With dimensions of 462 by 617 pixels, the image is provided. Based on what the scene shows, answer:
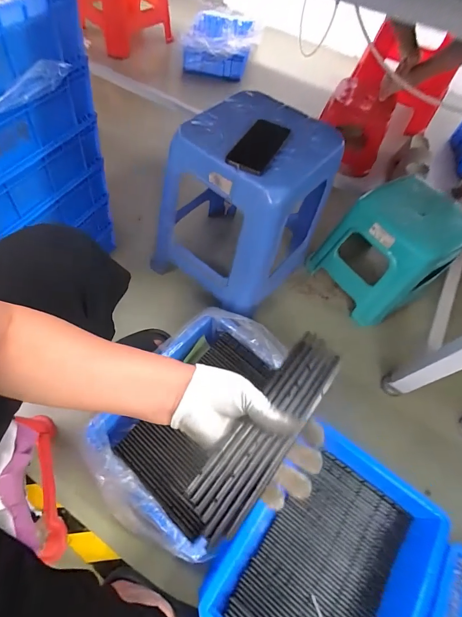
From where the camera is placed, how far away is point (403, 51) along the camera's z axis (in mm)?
1109

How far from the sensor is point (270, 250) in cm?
73.5

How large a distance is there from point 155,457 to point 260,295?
437 millimetres

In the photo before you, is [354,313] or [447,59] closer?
[354,313]

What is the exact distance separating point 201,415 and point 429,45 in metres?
1.963

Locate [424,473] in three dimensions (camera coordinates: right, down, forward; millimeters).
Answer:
(468, 414, 899)

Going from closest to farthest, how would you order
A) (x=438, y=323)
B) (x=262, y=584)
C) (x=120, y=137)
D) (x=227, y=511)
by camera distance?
(x=227, y=511) < (x=262, y=584) < (x=438, y=323) < (x=120, y=137)

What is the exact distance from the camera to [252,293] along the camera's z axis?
810 mm

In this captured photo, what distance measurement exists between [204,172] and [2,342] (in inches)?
19.68

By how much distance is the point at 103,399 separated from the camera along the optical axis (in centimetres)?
30.6

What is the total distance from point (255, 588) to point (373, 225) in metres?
0.809

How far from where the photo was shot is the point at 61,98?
54.8 cm

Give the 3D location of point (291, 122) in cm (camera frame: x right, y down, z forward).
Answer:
(11.8, -39.0, 70.7)

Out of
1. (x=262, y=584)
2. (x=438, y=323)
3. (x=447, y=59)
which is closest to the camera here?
(x=262, y=584)

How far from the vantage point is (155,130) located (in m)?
1.293

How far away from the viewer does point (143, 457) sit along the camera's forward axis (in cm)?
65.4

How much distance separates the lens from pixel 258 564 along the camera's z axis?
0.658 meters

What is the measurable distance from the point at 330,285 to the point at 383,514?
0.591 metres

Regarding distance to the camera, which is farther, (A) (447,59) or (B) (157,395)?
(A) (447,59)

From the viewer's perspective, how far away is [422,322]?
939 mm

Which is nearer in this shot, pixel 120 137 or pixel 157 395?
pixel 157 395

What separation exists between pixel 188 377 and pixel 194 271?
0.525 metres

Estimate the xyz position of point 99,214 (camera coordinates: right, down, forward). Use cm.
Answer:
(-35.3, -24.6, 81.2)
